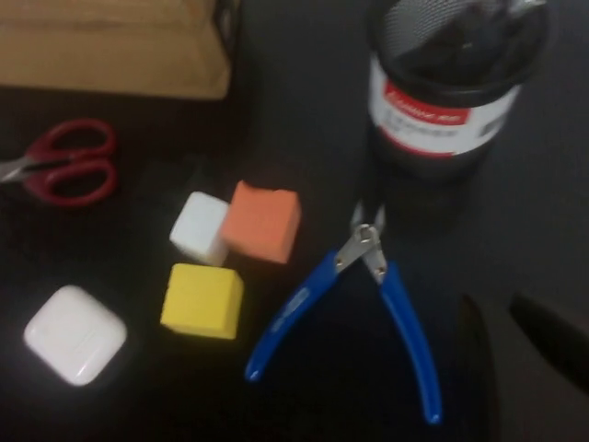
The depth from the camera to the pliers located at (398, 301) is 0.32 metres.
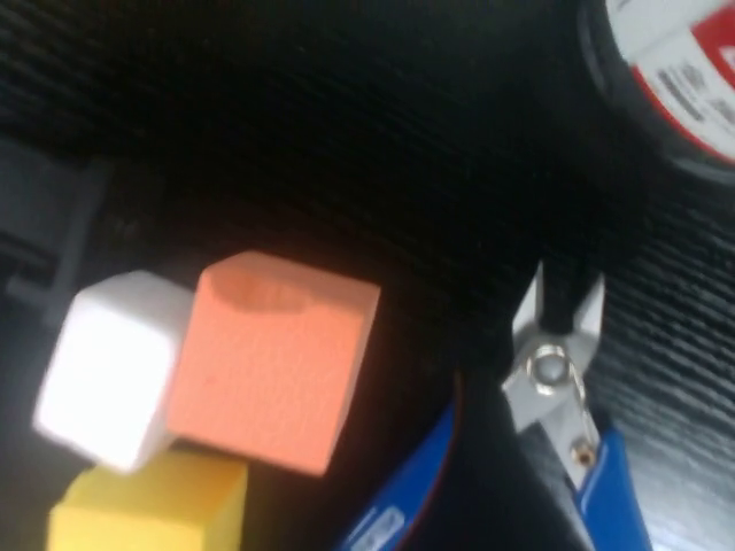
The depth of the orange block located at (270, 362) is 0.14 metres.
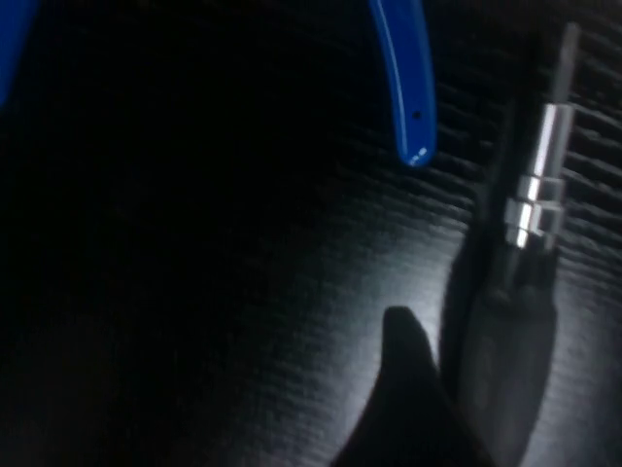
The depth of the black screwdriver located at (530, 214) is 0.14 metres.
